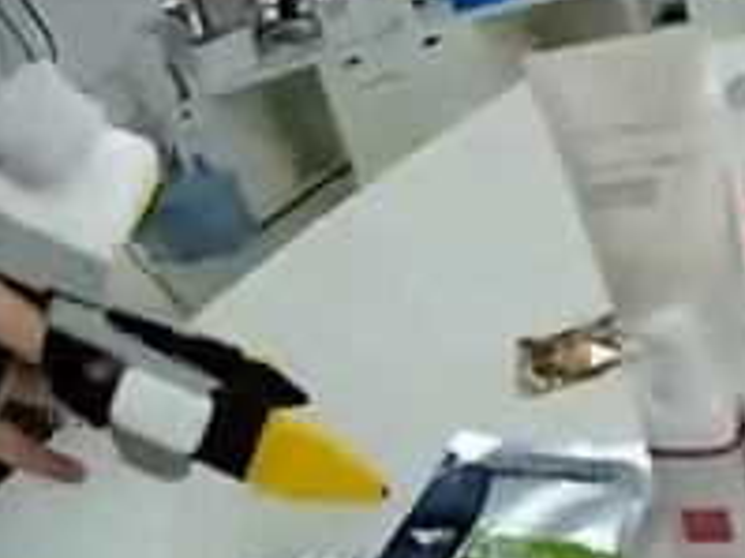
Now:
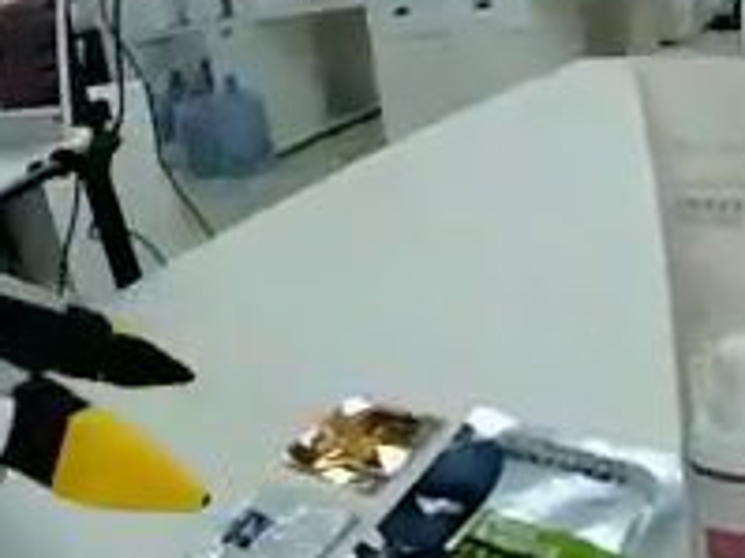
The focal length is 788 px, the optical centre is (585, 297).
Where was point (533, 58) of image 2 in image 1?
[488, 83]
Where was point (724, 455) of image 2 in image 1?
[677, 432]
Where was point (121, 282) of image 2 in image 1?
hidden
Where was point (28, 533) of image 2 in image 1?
out of view
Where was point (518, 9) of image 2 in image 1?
[467, 38]
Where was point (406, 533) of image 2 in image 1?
out of view
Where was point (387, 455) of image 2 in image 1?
hidden
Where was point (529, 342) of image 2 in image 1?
[504, 360]
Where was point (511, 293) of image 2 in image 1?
[482, 316]
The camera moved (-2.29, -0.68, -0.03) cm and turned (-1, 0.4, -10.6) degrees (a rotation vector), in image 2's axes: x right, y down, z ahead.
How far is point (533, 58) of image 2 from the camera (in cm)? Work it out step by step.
Same point in image 1: (488, 83)
Lens distortion: too large to triangulate
Depth by eye ≈ 279.6 cm
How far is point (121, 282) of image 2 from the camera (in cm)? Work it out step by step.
Same point in image 1: hidden, so can't triangulate
Depth by eye ≈ 75.8 cm
